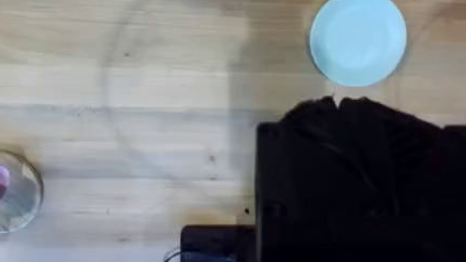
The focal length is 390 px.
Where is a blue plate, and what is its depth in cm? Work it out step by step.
Position in the image: (358, 38)
Edge pixels: (308, 37), (406, 37)
Size in pixels = 406 - 308 = 98 px
Actual size ≈ 11.5 cm
Distance from the camera = focal length · actual size / size in pixels = 390 · 11.5 / 98 = 45.8 cm
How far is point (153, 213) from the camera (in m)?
0.486
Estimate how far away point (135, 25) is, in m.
0.454
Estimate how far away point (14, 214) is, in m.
0.472
